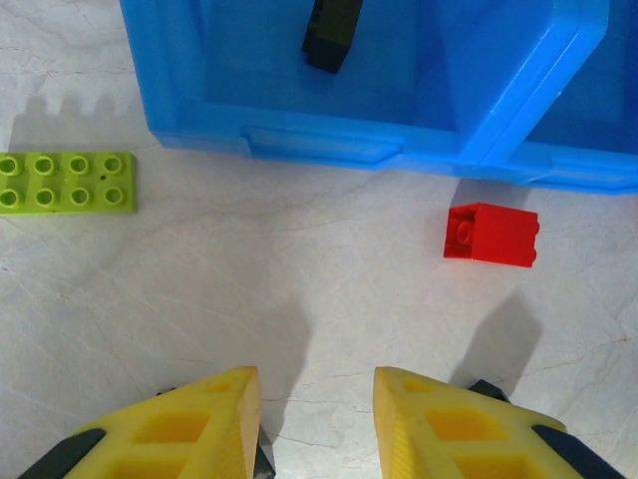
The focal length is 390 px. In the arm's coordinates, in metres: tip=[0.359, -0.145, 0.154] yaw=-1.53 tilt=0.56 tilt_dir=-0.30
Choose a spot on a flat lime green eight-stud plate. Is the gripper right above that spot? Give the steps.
Flat lime green eight-stud plate: pixel (66, 182)
Spot straight below the gripper: (267, 320)
Error right in the picture ≈ -0.102 m
Error up in the picture ≈ 0.073 m
Picture right, in the arm's axes = (cos(yaw), sin(yaw)) = (cos(-1.53), sin(-1.53)) = (0.041, -0.999)
Picture up, in the arm's axes = (-sin(yaw), cos(yaw)) = (0.999, 0.041)
Move = error right × picture right + error up × picture up = -0.102 × (0.041, -0.999) + 0.073 × (0.999, 0.041) = (0.069, 0.105) m
Target = tip + move = (0.359, -0.145) + (0.069, 0.105) = (0.428, -0.040) m
Distance to move = √(0.069² + 0.105²) = 0.126 m
Lined up (within 0.02 m)? 0.126 ≥ 0.02, so no
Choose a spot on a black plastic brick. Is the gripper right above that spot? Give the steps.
Black plastic brick: pixel (331, 30)
Spot straight below the gripper: (267, 320)
Error right in the picture ≈ 0.030 m
Error up in the picture ≈ 0.150 m
Picture right, in the arm's axes = (cos(yaw), sin(yaw)) = (cos(-1.53), sin(-1.53)) = (0.041, -0.999)
Picture up, in the arm's axes = (-sin(yaw), cos(yaw)) = (0.999, 0.041)
Move = error right × picture right + error up × picture up = 0.030 × (0.041, -0.999) + 0.150 × (0.999, 0.041) = (0.151, -0.024) m
Target = tip + move = (0.359, -0.145) + (0.151, -0.024) = (0.510, -0.169) m
Distance to move = √(0.151² + (-0.024)²) = 0.153 m
Lined up (within 0.02 m)? 0.153 ≥ 0.02, so no
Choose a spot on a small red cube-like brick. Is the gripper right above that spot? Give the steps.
Small red cube-like brick: pixel (491, 236)
Spot straight below the gripper: (267, 320)
Error right in the picture ≈ 0.121 m
Error up in the picture ≈ 0.045 m
Picture right, in the arm's axes = (cos(yaw), sin(yaw)) = (cos(-1.53), sin(-1.53)) = (0.041, -0.999)
Picture up, in the arm's axes = (-sin(yaw), cos(yaw)) = (0.999, 0.041)
Move = error right × picture right + error up × picture up = 0.121 × (0.041, -0.999) + 0.045 × (0.999, 0.041) = (0.050, -0.119) m
Target = tip + move = (0.359, -0.145) + (0.050, -0.119) = (0.409, -0.264) m
Distance to move = √(0.050² + (-0.119)²) = 0.129 m
Lined up (within 0.02 m)? 0.129 ≥ 0.02, so no
